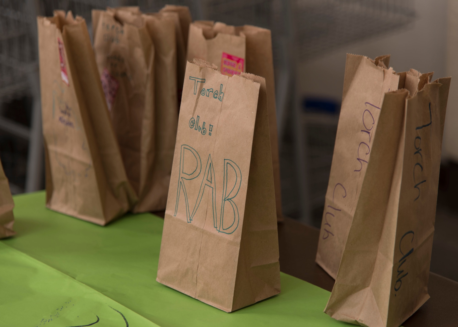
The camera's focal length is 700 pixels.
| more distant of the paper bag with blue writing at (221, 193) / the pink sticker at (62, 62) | the pink sticker |
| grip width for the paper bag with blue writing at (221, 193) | 4.5 inches |
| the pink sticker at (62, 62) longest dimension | 2.6 inches |
